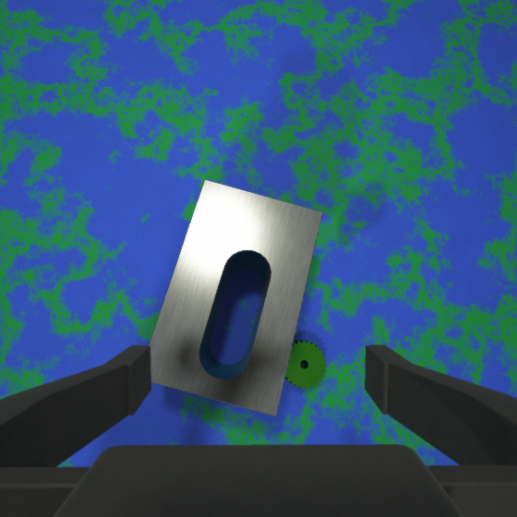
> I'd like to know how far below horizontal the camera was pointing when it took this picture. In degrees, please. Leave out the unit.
77
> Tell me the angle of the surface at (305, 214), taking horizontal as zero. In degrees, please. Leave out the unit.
0
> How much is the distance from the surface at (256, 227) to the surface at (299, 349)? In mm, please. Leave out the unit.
126
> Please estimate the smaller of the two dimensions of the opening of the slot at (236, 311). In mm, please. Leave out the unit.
37
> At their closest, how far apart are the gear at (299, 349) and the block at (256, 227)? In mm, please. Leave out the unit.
5
